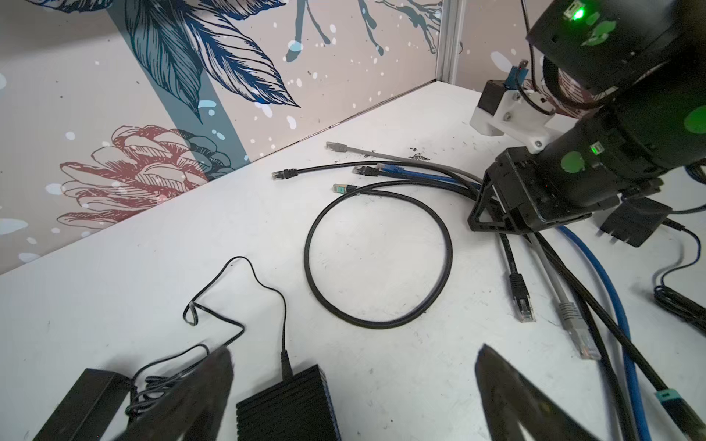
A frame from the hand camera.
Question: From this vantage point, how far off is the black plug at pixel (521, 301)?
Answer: 0.228 m

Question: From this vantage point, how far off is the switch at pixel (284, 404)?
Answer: 0.182 m

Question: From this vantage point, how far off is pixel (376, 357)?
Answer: 0.221 m

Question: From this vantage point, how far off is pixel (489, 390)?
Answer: 0.085 m

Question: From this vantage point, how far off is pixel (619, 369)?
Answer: 0.193 m

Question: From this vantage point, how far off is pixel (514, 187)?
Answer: 0.206 m

